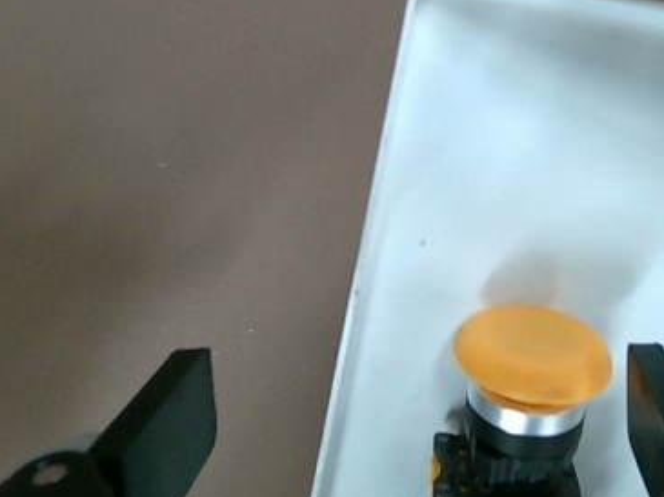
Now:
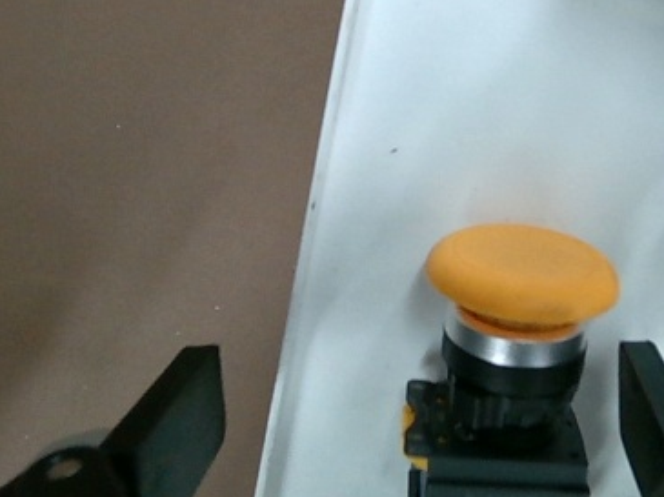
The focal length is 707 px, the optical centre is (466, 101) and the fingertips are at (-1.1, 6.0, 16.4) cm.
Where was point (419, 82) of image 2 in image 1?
[445, 188]
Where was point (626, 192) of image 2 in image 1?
[620, 278]
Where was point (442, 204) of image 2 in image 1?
[464, 287]
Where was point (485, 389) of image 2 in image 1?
[500, 451]
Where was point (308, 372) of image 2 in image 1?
[350, 424]
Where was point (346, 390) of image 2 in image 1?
[382, 440]
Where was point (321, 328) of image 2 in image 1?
[362, 387]
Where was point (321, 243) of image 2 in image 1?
[362, 319]
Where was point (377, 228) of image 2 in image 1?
[409, 306]
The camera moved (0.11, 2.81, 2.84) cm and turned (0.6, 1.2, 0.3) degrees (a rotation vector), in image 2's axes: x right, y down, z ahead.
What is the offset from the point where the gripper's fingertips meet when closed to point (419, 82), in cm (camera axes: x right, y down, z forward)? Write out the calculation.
In image 1: (445, 188)
Lens distortion: small
Corrected for the turn = (445, 188) rotated by (-0.6, -1.2, -0.3) degrees = (431, 196)
Shift in y = 196 - 82 = 114 px
Pixels from centre = 196 - 101 = 95 px
Depth = (focal length · move down - pixels from centre · move ahead) / shift = (707 · 2.81 - 95 · 2.84) / 114 = (1986.67 - 269.8) / 114 = 1716.87 / 114 = 15.1 cm
Right of the camera = (x - centre x) · depth / focal length = (419 - 466) · 15.1 / 707 = -1.0 cm
Down from the camera = (y - centre y) · depth / focal length = (82 - 101) · 15.1 / 707 = -0.4 cm
Offset = (right, down, depth) - fingertips = (-1.0, -0.4, 15.1) - (-1.1, 6.0, 16.4) = (0.1, -6.4, -1.3) cm
Would closing now pinch that exact spot? no
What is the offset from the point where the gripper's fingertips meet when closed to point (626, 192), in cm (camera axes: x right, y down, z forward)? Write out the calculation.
In image 1: (620, 278)
Lens distortion: small
Corrected for the turn = (620, 278) rotated by (-0.6, -1.2, -0.3) degrees = (606, 284)
Shift in y = 284 - 192 = 92 px
Pixels from centre = 284 - 101 = 183 px
Depth = (focal length · move down - pixels from centre · move ahead) / shift = (707 · 2.81 - 183 · 2.84) / 92 = (1986.67 - 519.72) / 92 = 1466.95 / 92 = 15.9 cm
Right of the camera = (x - centre x) · depth / focal length = (626 - 466) · 15.9 / 707 = 3.6 cm
Down from the camera = (y - centre y) · depth / focal length = (192 - 101) · 15.9 / 707 = 2.0 cm
Offset = (right, down, depth) - fingertips = (3.6, 2.0, 15.9) - (-1.1, 6.0, 16.4) = (4.7, -4.0, -0.5) cm
Would closing now pinch that exact spot? no
